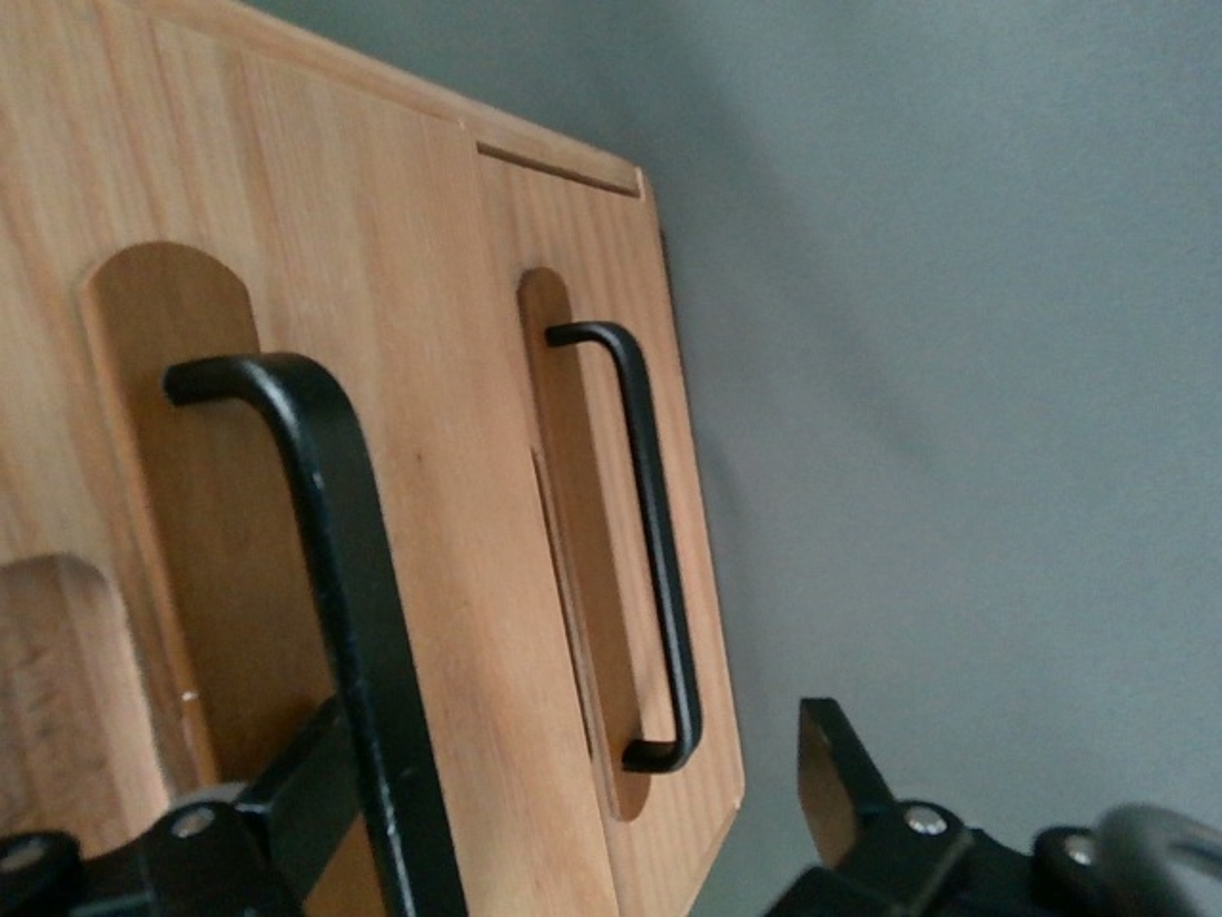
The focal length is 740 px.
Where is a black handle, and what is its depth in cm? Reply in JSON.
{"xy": [298, 400], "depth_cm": 10.8}
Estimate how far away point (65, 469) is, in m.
0.111
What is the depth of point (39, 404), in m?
0.109
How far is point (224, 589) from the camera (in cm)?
12.8
